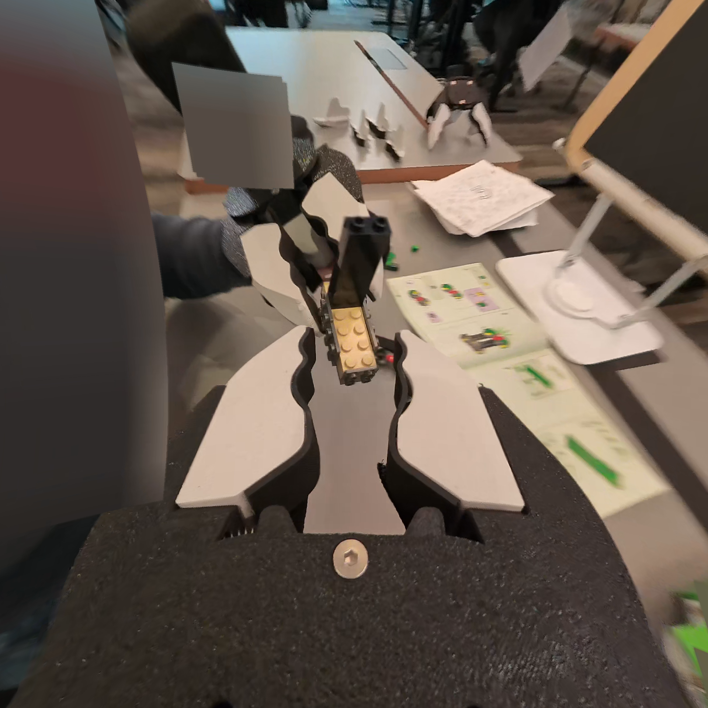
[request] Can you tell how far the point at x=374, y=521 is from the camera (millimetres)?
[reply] 298
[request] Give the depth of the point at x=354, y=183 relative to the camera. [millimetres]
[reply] 170
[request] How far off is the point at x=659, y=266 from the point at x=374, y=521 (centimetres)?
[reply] 219.7
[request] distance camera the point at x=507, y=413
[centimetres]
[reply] 8.3
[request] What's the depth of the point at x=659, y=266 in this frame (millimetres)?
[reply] 1614
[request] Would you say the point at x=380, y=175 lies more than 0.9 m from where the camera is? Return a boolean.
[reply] false
